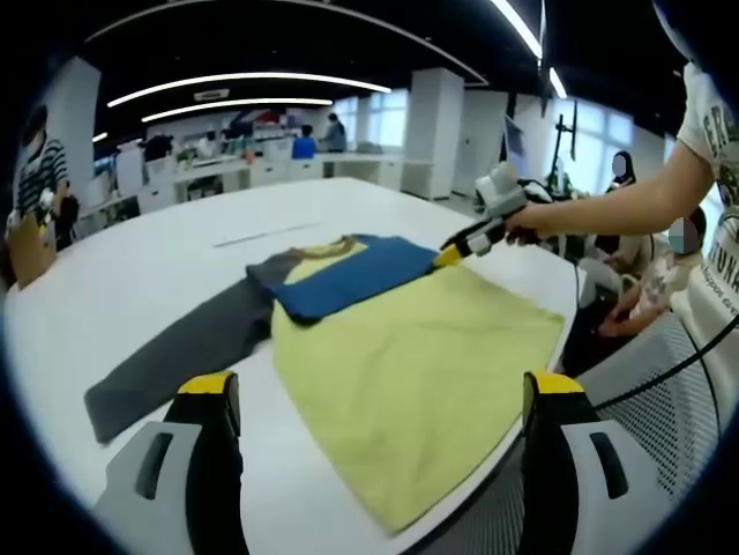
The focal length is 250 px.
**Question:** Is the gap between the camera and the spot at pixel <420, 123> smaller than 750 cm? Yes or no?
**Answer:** Yes

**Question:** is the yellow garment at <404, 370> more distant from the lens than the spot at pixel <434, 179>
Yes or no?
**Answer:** No

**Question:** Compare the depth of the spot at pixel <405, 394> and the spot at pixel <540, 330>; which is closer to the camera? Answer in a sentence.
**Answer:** Out of the spot at pixel <405, 394> and the spot at pixel <540, 330>, closest to the camera is the spot at pixel <405, 394>.

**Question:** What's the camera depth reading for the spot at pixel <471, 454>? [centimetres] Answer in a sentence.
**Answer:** The spot at pixel <471, 454> has a depth from the camera of 15.2 cm.

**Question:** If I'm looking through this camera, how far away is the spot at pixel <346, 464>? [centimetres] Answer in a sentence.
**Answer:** The spot at pixel <346, 464> has a depth from the camera of 14.5 cm.

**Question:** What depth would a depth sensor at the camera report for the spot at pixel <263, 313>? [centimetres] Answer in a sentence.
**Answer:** The z-distance from the camera to the spot at pixel <263, 313> is 28.3 cm.

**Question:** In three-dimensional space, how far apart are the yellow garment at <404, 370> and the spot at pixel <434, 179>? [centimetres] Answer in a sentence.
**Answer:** The direct distance between the yellow garment at <404, 370> and the spot at pixel <434, 179> works out to 443.0 cm.

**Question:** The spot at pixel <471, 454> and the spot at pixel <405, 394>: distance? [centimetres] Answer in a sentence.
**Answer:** distance from the spot at pixel <471, 454> to the spot at pixel <405, 394> is roughly 8.5 cm

